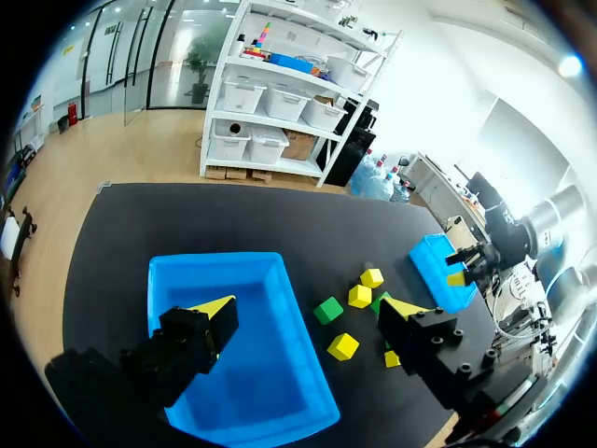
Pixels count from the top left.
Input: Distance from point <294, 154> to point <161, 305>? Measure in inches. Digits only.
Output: 67
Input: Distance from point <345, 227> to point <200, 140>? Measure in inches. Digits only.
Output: 78
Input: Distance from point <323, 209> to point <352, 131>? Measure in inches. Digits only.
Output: 55
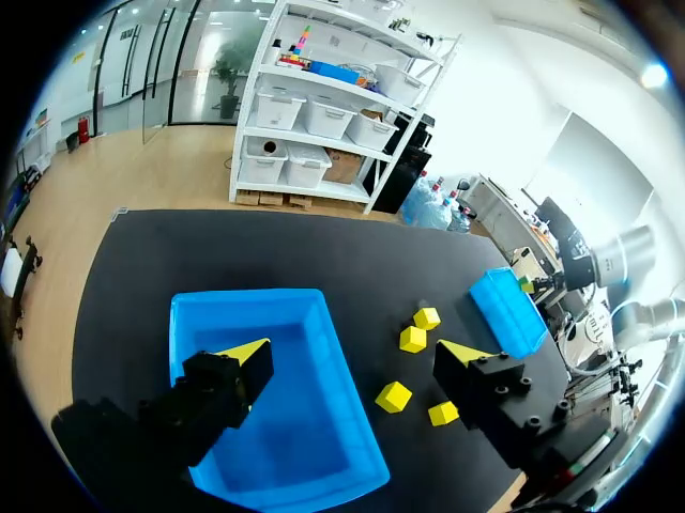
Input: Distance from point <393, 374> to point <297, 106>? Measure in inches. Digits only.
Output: 54
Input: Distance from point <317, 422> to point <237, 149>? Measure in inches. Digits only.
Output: 57
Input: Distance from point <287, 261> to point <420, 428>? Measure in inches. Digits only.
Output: 13
